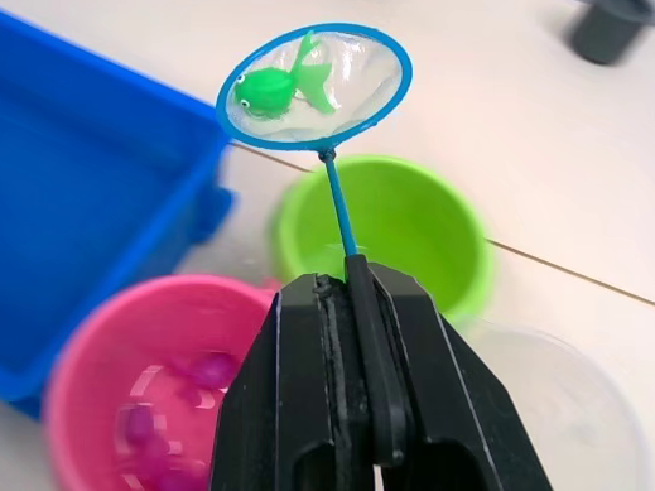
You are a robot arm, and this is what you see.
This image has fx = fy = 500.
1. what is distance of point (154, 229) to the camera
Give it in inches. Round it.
10 inches
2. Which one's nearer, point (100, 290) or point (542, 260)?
Point (100, 290)
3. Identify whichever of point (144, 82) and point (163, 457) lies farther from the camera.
Point (144, 82)
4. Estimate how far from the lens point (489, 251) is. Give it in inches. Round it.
11 inches
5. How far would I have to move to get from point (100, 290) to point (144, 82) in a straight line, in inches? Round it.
6 inches
